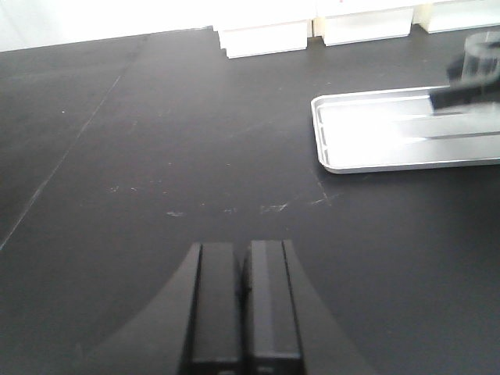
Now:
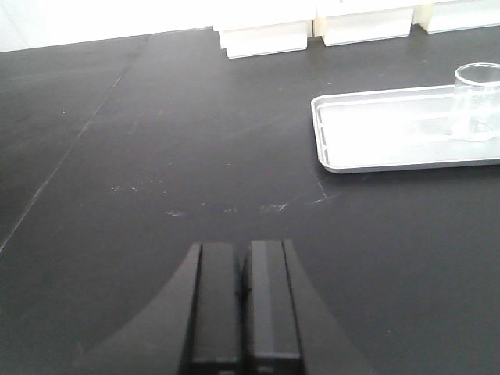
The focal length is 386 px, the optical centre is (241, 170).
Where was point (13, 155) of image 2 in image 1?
[12, 155]
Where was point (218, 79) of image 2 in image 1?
[217, 79]
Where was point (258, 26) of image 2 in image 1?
[257, 26]
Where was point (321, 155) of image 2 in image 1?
[321, 155]
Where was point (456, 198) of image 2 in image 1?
[457, 198]
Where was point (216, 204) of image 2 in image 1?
[215, 204]
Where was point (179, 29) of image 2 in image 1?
[178, 28]
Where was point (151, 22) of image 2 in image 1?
[151, 21]
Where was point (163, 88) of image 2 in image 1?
[163, 88]
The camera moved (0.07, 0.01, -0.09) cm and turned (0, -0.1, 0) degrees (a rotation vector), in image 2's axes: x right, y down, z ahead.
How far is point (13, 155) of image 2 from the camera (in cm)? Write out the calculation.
Same point in image 1: (12, 155)
Lens distortion: small
Without the rotation = (12, 155) rotated by (0, 0.1, 0) degrees = (13, 155)
Shift in x = 13 - 13 = 0 px, too small to triangulate
Estimated depth ~ 47.3 cm
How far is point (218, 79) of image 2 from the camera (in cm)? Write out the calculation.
Same point in image 1: (217, 79)
Lens distortion: small
Without the rotation = (217, 79) rotated by (0, 0.1, 0) degrees = (218, 79)
Shift in x = 218 - 218 = 0 px, too small to triangulate
Estimated depth ~ 57.4 cm
